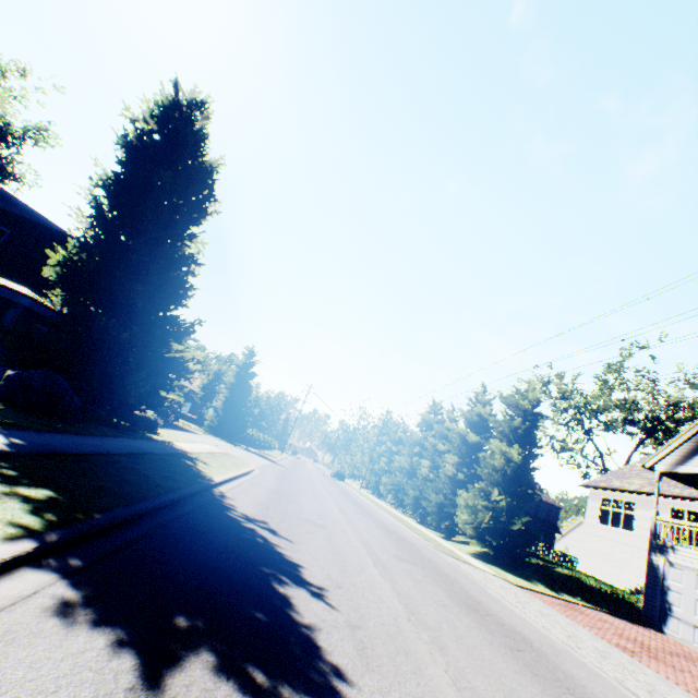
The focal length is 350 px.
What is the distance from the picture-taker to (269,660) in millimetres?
3014

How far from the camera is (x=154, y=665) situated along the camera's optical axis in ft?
7.99

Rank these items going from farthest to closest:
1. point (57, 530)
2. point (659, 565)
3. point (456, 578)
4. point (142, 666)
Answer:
point (659, 565)
point (456, 578)
point (57, 530)
point (142, 666)

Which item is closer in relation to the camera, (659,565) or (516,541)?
(659,565)

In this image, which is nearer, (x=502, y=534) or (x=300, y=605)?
(x=300, y=605)

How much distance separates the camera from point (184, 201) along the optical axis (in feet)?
48.4

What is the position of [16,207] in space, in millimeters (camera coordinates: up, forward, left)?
(7139, 17641, 16786)

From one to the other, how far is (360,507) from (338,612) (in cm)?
1792

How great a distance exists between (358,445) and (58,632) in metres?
74.4

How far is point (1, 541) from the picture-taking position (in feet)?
9.60

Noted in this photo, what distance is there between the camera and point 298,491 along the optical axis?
1644cm

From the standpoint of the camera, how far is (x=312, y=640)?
362cm

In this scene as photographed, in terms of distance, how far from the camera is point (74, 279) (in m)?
12.1

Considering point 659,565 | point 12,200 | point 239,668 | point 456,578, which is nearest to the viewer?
point 239,668

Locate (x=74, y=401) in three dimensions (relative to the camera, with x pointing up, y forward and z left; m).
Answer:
(-1.60, 10.58, 8.31)

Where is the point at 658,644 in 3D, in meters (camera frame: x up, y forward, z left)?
(-10.34, 12.23, -10.83)

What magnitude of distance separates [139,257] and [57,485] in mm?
10635

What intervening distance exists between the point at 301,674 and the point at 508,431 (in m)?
20.8

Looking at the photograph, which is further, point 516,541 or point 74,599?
point 516,541

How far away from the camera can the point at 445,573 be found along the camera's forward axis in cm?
1071

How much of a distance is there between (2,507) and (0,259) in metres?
19.8

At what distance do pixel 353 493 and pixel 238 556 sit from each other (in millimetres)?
31066

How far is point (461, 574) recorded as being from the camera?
38.5ft
